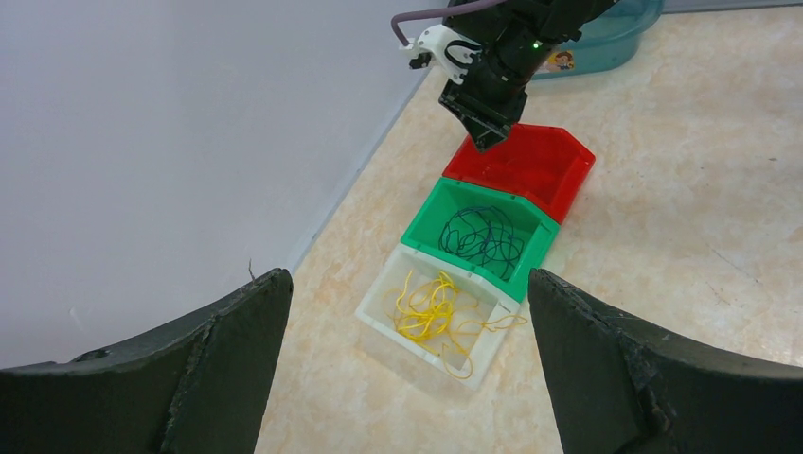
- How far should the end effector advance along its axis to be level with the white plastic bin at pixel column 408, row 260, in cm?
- approximately 26.2 centimeters
